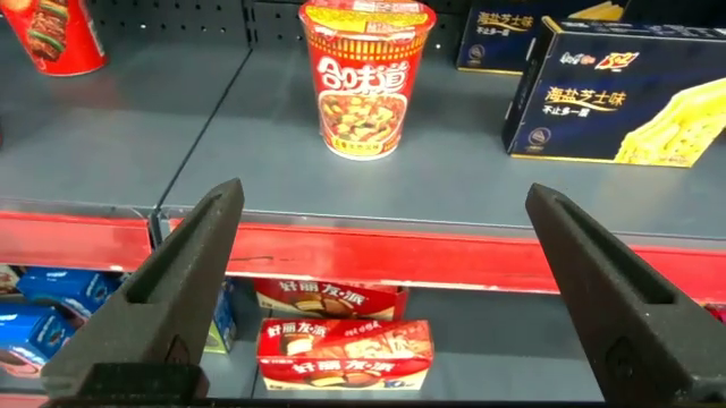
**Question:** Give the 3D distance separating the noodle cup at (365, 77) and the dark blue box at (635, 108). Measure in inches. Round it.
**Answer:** 9 in

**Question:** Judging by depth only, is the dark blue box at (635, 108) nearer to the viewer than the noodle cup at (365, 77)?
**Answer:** No

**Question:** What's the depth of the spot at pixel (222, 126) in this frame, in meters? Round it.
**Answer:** 0.35 m

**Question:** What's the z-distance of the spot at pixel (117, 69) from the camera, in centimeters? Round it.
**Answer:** 42 cm

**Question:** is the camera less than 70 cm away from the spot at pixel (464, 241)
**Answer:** Yes

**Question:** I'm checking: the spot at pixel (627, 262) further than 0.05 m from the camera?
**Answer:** Yes

